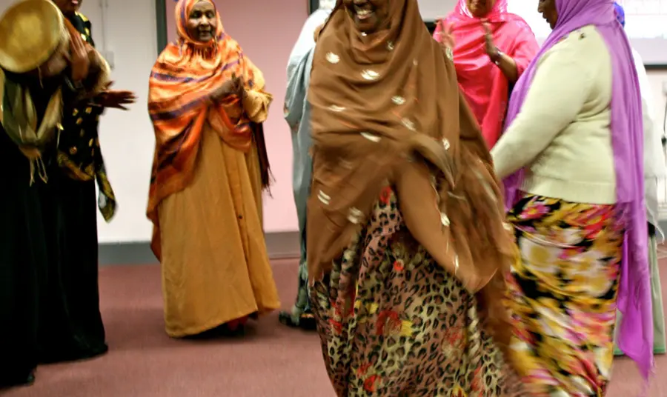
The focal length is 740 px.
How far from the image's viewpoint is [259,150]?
138 inches

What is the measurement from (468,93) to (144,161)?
9.55 ft

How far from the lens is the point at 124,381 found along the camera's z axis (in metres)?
2.82

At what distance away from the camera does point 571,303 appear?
79.0 inches

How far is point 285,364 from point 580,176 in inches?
59.8

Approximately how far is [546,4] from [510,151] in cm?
52

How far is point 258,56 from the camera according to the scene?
16.8 ft

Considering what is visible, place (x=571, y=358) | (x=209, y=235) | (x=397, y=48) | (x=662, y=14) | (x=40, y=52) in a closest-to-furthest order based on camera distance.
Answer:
1. (x=397, y=48)
2. (x=571, y=358)
3. (x=40, y=52)
4. (x=209, y=235)
5. (x=662, y=14)

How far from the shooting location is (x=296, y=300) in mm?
3744

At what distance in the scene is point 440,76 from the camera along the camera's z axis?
1676 millimetres

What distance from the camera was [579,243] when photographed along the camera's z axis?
6.52 feet

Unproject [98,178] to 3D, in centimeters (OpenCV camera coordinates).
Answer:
(-99, -8, 310)

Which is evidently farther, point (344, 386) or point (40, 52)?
point (40, 52)

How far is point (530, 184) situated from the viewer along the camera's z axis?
2041 millimetres

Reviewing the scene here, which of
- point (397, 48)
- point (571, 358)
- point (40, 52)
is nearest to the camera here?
point (397, 48)

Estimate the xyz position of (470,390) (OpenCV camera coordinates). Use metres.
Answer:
(0.32, 0.46, 1.75)

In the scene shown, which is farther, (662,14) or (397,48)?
(662,14)

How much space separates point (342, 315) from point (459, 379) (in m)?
0.32

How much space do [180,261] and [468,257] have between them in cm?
190

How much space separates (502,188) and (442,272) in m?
0.48

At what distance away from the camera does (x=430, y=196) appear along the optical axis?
5.39ft

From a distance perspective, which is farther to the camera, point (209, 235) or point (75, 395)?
point (209, 235)

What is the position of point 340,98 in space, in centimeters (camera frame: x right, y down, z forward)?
(2, -22, 165)
